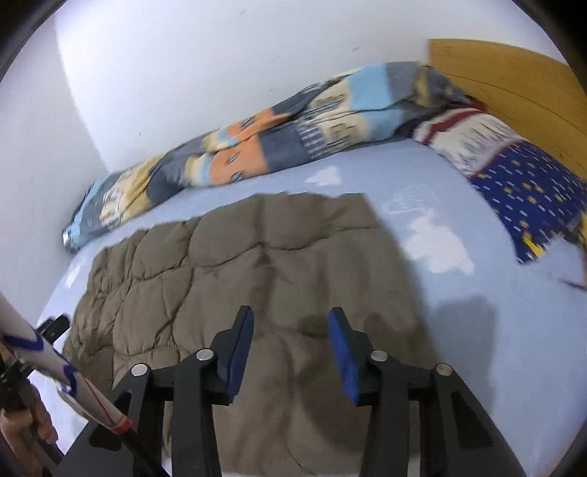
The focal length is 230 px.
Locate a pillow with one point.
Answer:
[514,176]

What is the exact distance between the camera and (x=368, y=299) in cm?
16.6

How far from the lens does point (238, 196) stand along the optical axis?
0.544 metres

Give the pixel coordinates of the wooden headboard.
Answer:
(514, 81)

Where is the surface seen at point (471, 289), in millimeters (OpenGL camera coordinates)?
(237, -50, -215)

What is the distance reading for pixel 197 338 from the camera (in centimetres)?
17.1

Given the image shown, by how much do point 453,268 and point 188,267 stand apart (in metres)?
0.333

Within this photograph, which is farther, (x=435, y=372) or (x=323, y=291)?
(x=323, y=291)

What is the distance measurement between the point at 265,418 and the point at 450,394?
12.6 centimetres

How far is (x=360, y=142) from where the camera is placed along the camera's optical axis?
0.563 m

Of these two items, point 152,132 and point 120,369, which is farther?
point 152,132

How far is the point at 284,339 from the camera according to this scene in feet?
0.526

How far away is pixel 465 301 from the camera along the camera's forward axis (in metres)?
0.208

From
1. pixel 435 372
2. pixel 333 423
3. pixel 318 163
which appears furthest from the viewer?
pixel 318 163

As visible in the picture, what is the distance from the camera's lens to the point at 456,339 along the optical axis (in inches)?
7.19

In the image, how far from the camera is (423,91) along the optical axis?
418mm

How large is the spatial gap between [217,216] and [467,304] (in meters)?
0.326

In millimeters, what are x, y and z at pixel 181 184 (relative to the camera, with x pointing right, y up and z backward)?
(-375, 228, -669)
